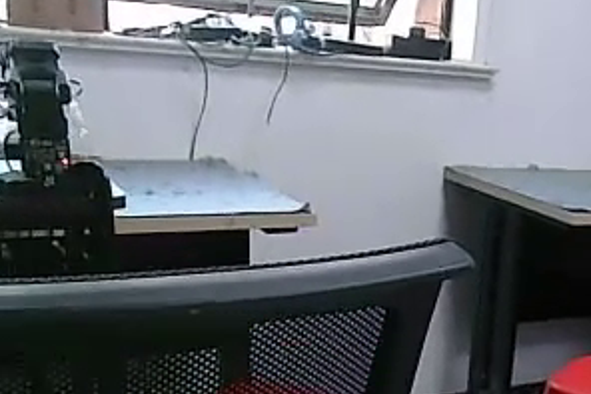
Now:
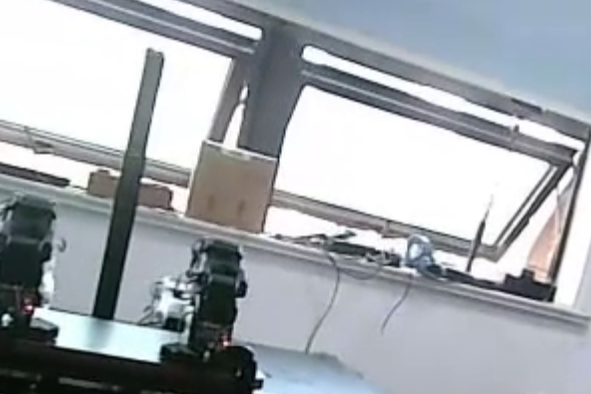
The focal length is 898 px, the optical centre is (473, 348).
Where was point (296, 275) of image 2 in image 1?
[157, 73]
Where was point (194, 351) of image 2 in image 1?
[31, 176]
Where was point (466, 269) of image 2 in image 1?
[348, 37]
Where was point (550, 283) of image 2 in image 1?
[443, 38]
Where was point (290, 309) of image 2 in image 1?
[160, 113]
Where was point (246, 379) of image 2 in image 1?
[102, 199]
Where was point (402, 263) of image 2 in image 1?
[274, 41]
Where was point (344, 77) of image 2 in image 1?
out of view
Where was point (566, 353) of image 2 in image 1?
[472, 112]
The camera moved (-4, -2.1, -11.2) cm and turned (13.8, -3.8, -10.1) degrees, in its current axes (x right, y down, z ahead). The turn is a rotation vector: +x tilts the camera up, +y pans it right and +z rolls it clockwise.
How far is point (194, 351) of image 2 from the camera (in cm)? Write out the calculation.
Match in image 1: (31, 176)
Lens distortion: small
Corrected for the turn = (31, 176) rotated by (-13.8, 3.8, 10.1) degrees = (129, 330)
Shift in x = 129 − 194 = -65 px
Pixels from centre = 129 − 473 = -344 px
Depth = (focal length × move right − pixels from centre × move ahead) ÷ shift = (898 × (-4) − (-344) × (-11.2)) ÷ (-65) = (-3592 − 3852.8) ÷ (-65) = -7444.8 ÷ (-65) = 114.5 cm
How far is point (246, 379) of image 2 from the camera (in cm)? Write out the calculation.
Match in image 1: (102, 199)
Lens distortion: small
Corrected for the turn = (102, 199) rotated by (-13.8, 3.8, 10.1) degrees = (188, 362)
Shift in x = 188 − 246 = -58 px
Pixels from centre = 188 − 473 = -285 px
Depth = (focal length × move right − pixels from centre × move ahead) ÷ shift = (898 × (-4) − (-285) × (-11.2)) ÷ (-58) = (-3592 − 3192) ÷ (-58) = -6784 ÷ (-58) = 117.0 cm
